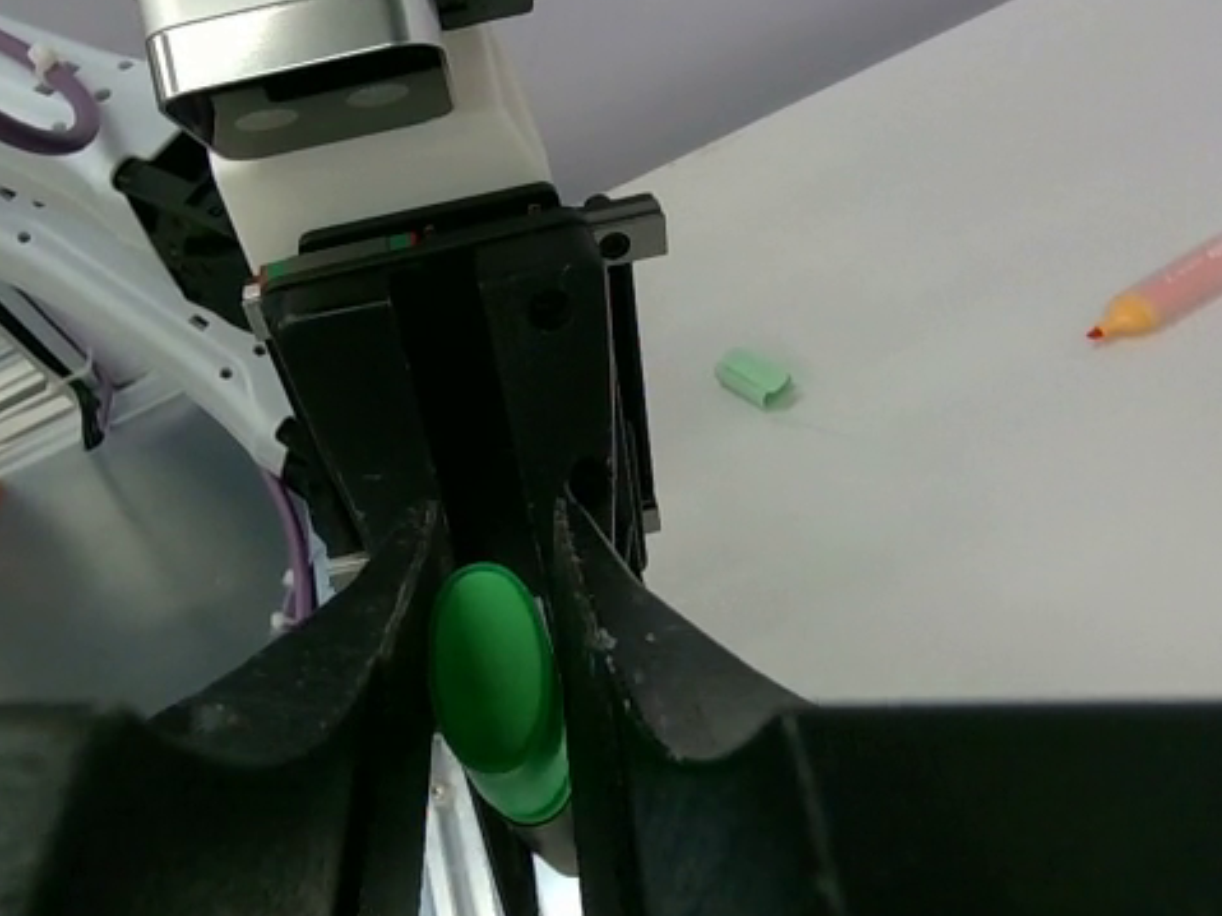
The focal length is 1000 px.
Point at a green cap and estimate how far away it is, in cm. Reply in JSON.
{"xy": [493, 674], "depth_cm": 12.1}
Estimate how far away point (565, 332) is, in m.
0.170
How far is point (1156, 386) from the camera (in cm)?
47.4
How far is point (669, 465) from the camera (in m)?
0.552
